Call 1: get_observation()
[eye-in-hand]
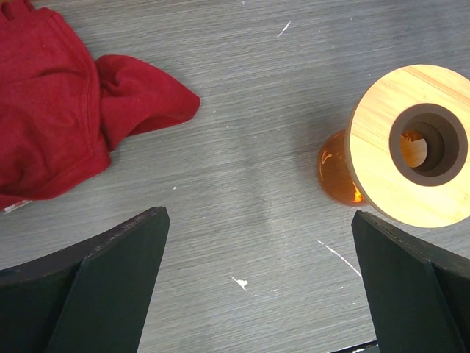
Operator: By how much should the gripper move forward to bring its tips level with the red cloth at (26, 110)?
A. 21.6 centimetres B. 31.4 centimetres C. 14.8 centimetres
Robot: C
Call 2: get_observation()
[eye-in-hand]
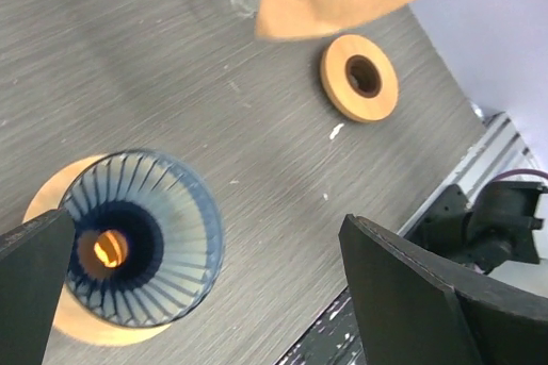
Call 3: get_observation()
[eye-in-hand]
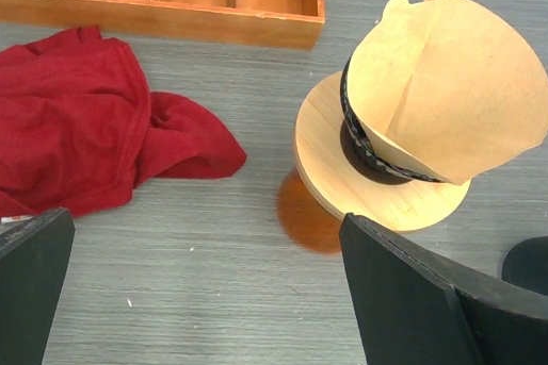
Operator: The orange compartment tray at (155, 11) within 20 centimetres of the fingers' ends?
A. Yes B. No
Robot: B
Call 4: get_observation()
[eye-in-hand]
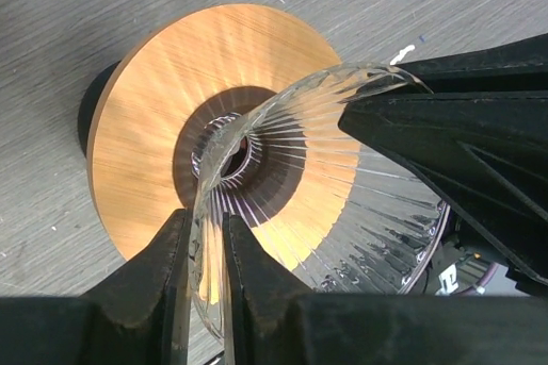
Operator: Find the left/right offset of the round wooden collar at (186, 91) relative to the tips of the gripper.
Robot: left: 0.7 centimetres
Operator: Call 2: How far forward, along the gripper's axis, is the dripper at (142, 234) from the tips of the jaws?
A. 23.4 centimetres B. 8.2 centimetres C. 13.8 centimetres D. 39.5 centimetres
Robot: B
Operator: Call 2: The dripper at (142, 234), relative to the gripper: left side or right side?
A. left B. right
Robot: A
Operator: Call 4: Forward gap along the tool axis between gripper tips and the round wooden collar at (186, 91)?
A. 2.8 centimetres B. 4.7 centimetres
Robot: B
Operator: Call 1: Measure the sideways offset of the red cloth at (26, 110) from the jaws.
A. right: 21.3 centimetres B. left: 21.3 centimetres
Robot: B
